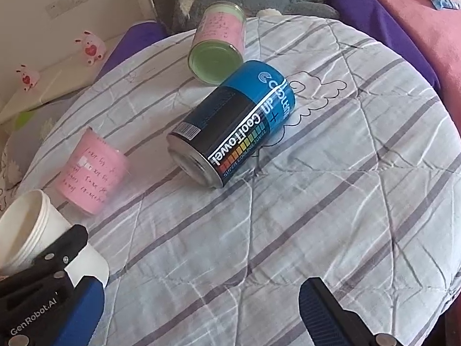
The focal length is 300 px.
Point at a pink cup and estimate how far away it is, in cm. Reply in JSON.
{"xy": [96, 167], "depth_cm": 25.8}
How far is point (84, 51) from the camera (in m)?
1.143
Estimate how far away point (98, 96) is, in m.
0.438
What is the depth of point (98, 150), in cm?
25.7
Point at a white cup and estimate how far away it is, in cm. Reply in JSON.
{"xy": [37, 226], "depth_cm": 17.6}
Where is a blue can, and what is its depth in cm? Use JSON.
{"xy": [214, 139], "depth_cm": 22.0}
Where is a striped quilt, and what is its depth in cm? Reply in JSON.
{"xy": [357, 196], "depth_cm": 20.3}
